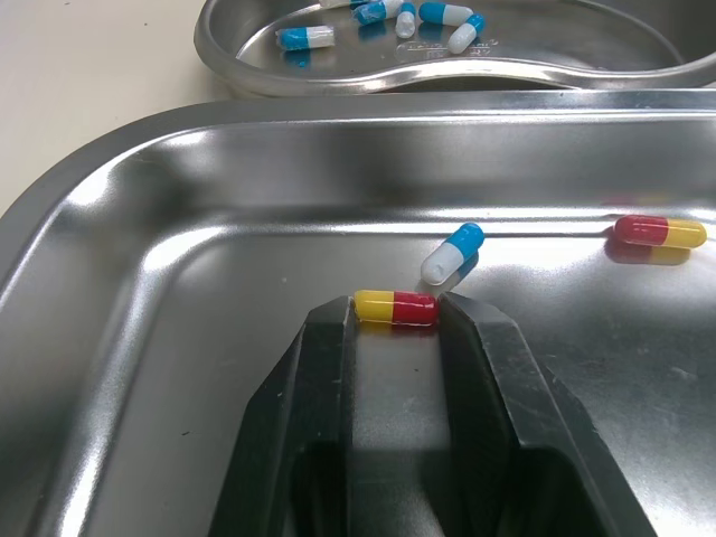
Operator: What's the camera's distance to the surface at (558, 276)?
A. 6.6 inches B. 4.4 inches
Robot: B
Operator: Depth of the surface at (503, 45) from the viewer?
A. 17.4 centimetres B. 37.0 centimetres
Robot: A
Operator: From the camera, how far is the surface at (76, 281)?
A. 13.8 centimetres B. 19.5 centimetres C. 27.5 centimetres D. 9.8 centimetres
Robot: D
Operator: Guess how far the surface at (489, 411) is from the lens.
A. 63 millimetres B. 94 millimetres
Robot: A
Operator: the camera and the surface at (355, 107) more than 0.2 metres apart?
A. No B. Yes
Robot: A
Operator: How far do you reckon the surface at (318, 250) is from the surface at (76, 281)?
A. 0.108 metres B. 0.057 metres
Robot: B
